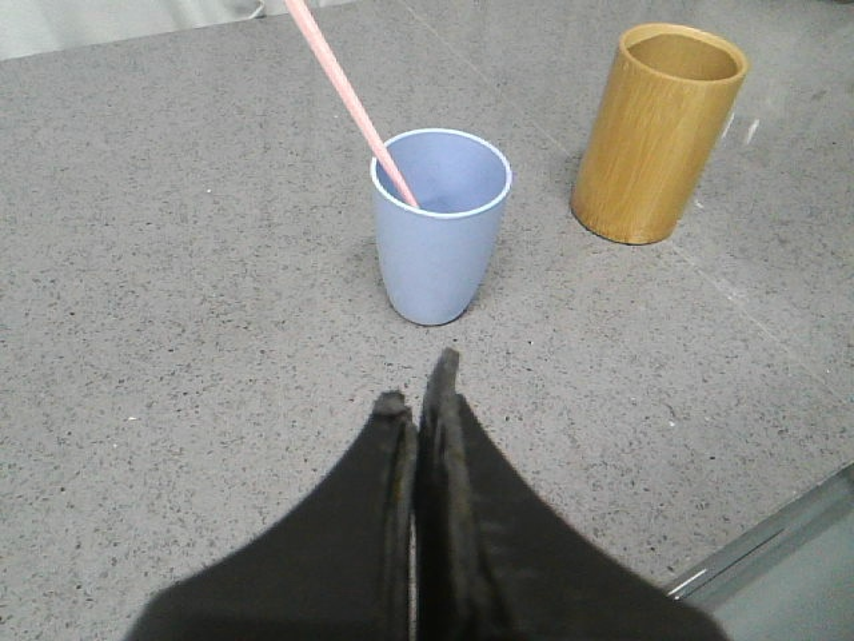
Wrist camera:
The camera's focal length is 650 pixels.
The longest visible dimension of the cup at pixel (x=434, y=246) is 11.6 cm.
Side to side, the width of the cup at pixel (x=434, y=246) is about 7.0 cm.
